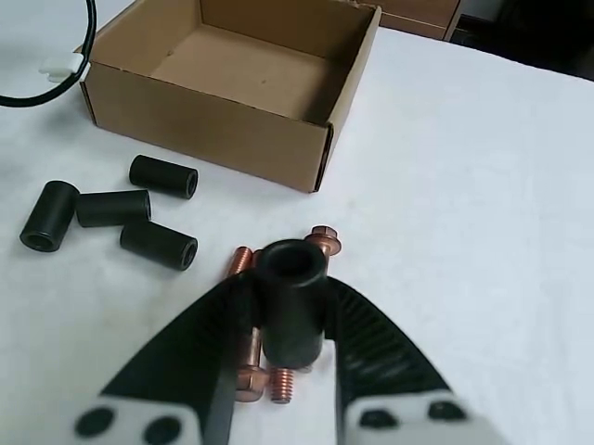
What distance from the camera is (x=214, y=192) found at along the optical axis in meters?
0.254

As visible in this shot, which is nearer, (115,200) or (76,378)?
(76,378)

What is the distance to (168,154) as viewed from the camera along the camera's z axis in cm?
26.8

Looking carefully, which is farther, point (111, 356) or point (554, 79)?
point (554, 79)

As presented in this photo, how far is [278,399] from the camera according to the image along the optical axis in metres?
0.181

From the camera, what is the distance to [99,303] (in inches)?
7.93

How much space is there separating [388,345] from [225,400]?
41 millimetres

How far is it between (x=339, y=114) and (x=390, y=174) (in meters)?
0.069

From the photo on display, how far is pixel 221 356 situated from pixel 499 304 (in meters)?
0.184

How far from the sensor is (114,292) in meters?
0.206

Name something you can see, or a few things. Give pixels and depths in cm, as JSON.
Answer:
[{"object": "sleeve", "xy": [292, 300], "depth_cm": 12.6}]

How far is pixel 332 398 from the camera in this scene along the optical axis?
0.619 feet

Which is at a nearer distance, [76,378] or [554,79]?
[76,378]

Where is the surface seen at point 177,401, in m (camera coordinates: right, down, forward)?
(-0.025, 0.034, 0.081)

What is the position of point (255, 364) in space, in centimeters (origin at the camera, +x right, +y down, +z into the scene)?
(-2.2, 6.3, 18.7)

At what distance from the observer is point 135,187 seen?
0.248 m

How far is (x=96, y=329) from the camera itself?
0.635 ft

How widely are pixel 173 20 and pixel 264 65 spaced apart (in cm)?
7.6
